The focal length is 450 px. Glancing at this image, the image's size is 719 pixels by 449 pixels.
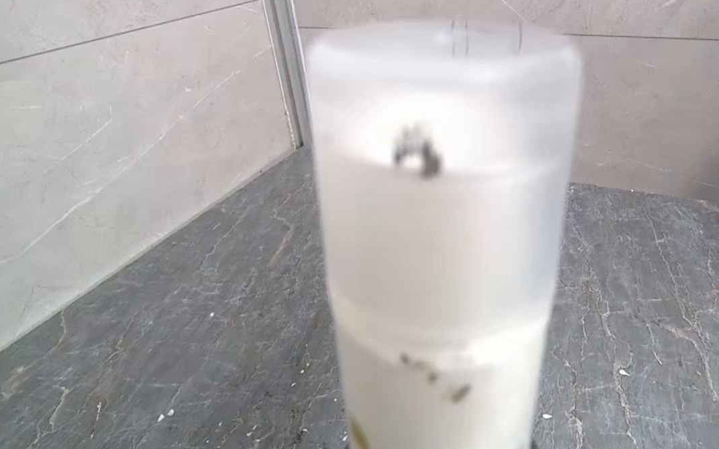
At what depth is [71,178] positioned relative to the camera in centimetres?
56.7

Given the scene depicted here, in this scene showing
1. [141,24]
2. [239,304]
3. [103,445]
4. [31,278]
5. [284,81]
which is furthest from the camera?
[284,81]

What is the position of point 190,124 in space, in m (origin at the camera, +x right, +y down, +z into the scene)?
(-0.228, -0.133, 0.681)

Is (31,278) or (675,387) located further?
(31,278)

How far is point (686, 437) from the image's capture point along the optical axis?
295mm

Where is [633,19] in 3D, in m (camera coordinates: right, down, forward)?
(0.347, -0.243, 0.510)

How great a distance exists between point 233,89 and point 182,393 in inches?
17.87

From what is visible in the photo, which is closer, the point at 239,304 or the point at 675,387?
the point at 675,387

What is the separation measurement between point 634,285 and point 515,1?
15.12 inches

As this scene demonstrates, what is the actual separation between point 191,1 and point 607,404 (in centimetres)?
66.7

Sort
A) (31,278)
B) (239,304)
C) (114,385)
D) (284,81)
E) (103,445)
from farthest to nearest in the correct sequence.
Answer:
(284,81) → (31,278) → (239,304) → (114,385) → (103,445)

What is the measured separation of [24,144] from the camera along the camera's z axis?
0.53 meters

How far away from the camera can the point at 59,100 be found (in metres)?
0.54

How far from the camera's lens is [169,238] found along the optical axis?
63.4 centimetres

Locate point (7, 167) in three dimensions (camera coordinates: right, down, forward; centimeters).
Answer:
(-33.9, -5.4, 51.6)

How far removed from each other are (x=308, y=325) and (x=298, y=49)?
0.50 m

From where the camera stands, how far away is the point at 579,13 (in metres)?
0.54

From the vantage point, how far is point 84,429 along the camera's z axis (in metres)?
0.41

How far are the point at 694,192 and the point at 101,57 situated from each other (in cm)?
77.3

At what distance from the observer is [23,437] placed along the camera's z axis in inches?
16.35

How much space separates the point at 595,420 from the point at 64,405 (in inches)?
17.02

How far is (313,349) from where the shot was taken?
43.4 centimetres

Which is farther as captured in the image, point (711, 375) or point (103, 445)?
point (103, 445)
